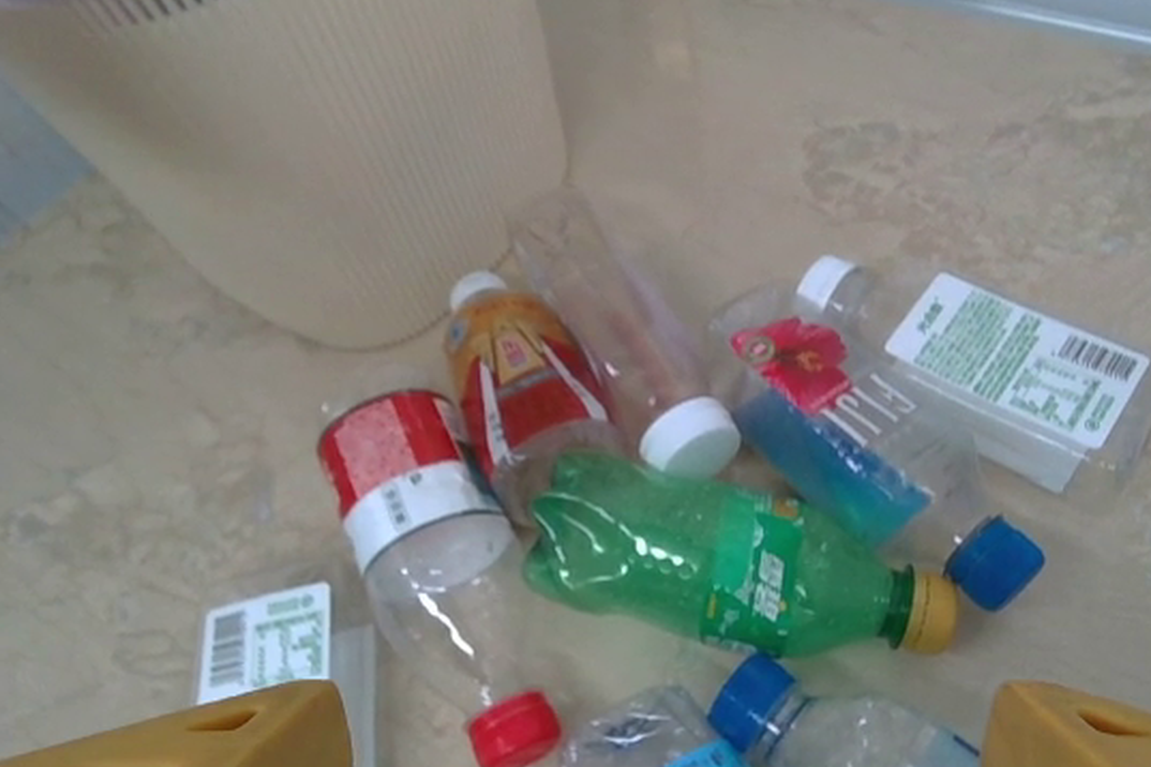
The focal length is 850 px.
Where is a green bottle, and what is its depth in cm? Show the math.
Pixel: (719, 562)
Edge pixels: (534, 517), (930, 615)
Apparent size = sqrt((930 - 534)**2 + (615 - 517)**2) = 408 px
Real size ~ 14.9 cm
Depth = focal length * real size / apparent size = 850 * 14.9 / 408 = 31.0 cm
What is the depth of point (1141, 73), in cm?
48.8
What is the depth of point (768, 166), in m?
0.492
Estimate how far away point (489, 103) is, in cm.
40.2
